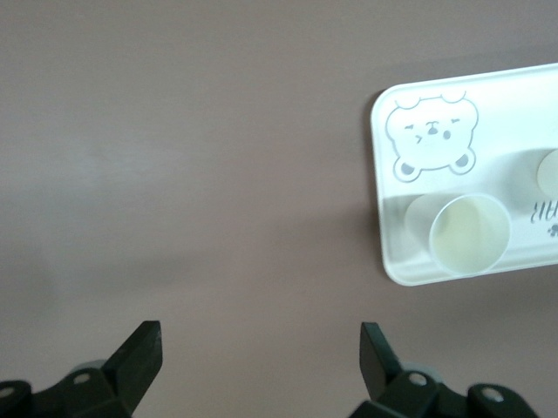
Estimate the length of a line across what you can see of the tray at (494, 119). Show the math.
Real span ≈ 18.4 cm
Edge pixels: (377, 184), (537, 169)
Span in pixels = √((537 − 377)² + (184 − 169)²) = 161 px
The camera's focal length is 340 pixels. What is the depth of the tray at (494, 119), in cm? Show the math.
Depth = focal length × real span ÷ span in pixels = 340 × 18.4 ÷ 161 = 38.9 cm
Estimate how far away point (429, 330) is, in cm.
41.0
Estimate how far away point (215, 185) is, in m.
0.370
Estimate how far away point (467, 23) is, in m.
0.351
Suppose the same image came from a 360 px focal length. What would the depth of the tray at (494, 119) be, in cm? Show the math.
Depth = focal length × real span ÷ span in pixels = 360 × 18.4 ÷ 161 = 41.1 cm
